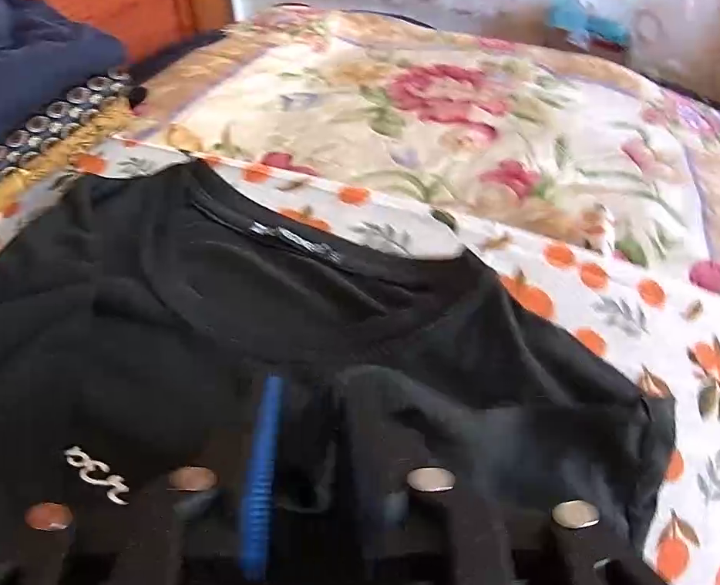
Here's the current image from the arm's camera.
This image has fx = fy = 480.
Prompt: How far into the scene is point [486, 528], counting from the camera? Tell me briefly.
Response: About 0.066 metres.

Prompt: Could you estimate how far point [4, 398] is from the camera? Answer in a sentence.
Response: Point [4, 398] sits about 0.170 metres away.

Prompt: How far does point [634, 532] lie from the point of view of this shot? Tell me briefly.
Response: 0.141 metres or so.

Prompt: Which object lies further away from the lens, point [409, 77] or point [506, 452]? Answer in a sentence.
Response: Point [409, 77] sits farther back.

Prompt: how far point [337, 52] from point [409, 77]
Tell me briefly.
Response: About 0.207 metres apart.

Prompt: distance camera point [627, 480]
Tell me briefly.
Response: About 0.147 metres.

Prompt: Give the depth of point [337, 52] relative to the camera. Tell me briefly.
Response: About 0.994 metres.

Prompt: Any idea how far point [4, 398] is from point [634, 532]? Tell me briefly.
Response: Looks like 0.270 metres.

